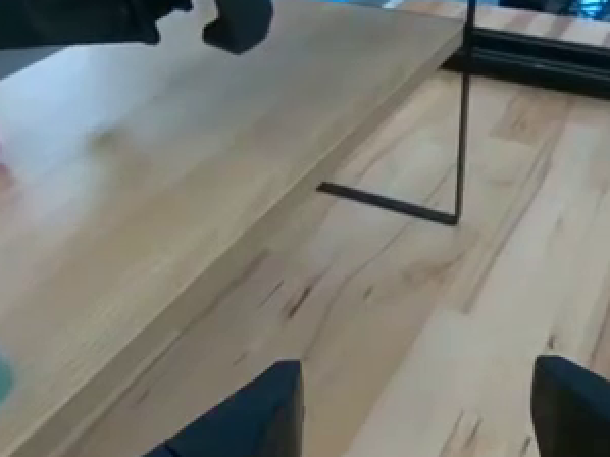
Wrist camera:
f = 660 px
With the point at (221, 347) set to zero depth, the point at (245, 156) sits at -0.112 m.
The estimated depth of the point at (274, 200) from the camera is 0.258 m.
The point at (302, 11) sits 0.419 m from the camera.
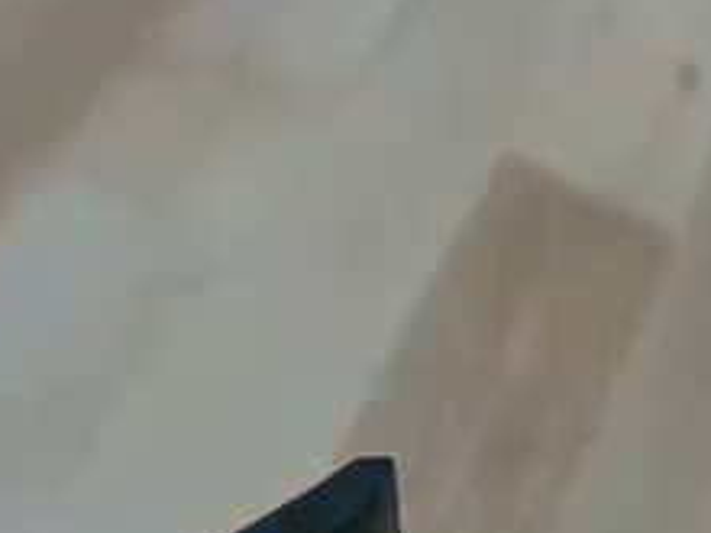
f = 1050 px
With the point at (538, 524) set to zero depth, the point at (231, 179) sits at 0.038 m.
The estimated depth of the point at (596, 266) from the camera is 0.244 m.
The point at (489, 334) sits 0.233 m from the camera.
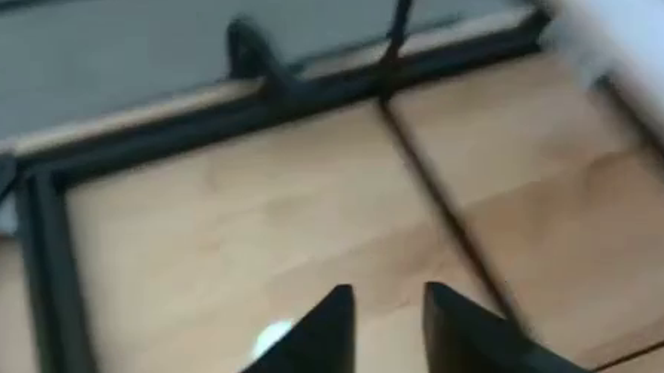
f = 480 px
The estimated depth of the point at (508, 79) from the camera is 0.353 m.
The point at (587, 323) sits 0.258 m from the camera.
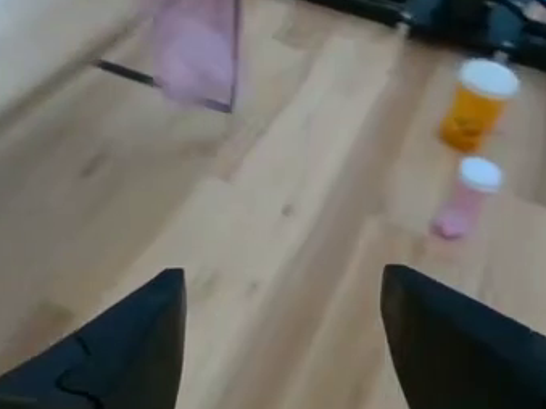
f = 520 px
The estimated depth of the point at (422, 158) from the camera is 0.459 m.
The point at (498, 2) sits 0.590 m from the camera.
